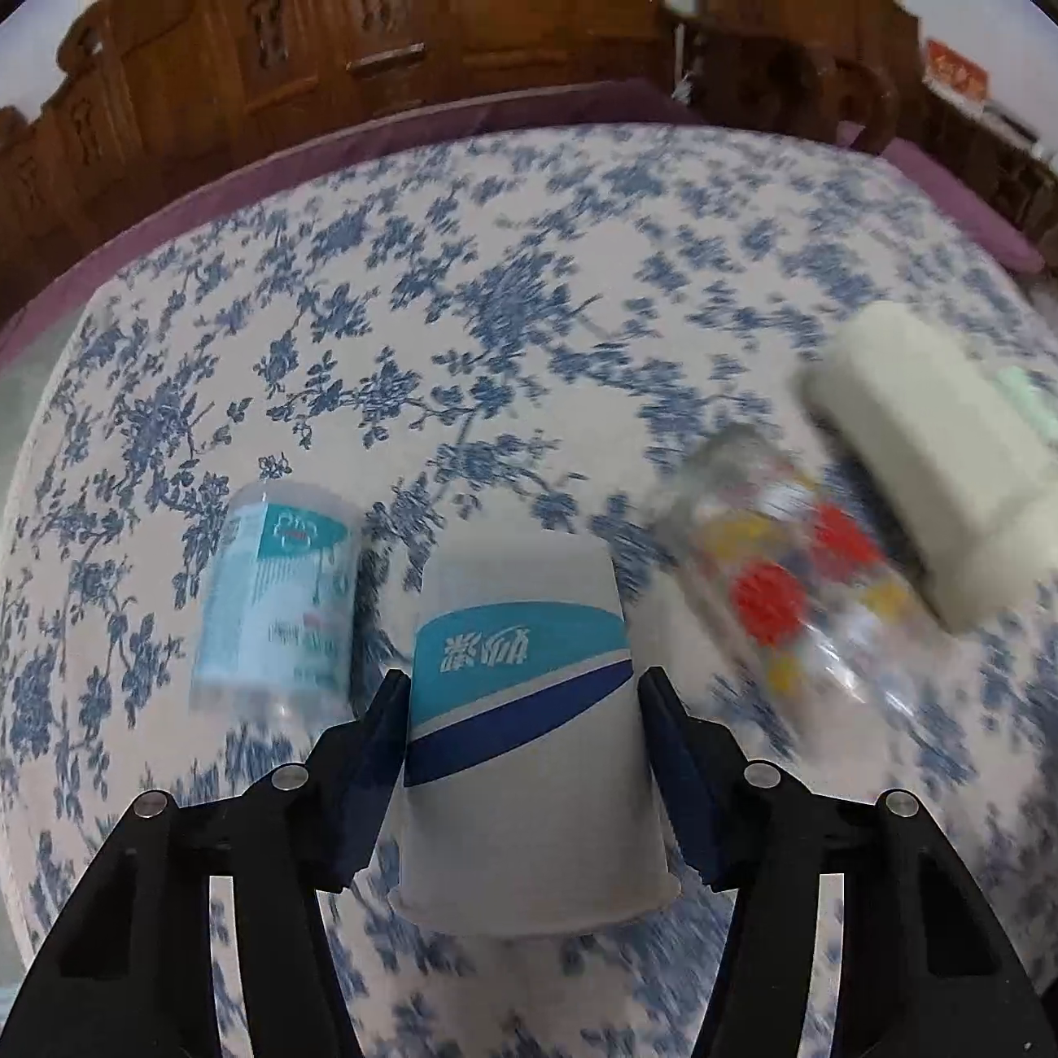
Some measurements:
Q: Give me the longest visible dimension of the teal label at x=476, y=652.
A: 4.5 centimetres
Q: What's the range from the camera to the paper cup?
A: 8.5 centimetres
